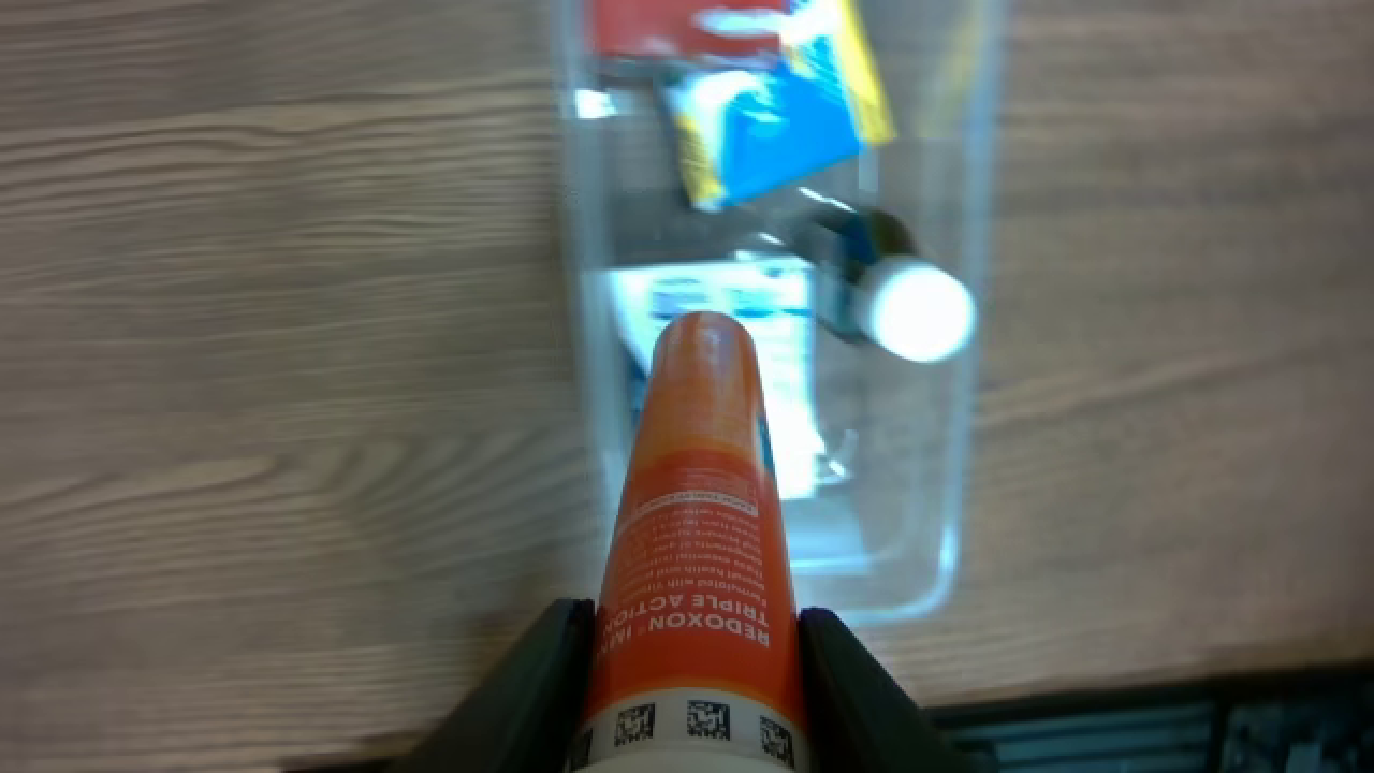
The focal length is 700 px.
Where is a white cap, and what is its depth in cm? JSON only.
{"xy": [913, 303], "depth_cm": 21.7}
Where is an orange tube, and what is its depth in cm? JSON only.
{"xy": [694, 698], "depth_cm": 6.8}
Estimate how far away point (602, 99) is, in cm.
30.2
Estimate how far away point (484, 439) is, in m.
0.35
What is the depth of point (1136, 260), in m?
0.33
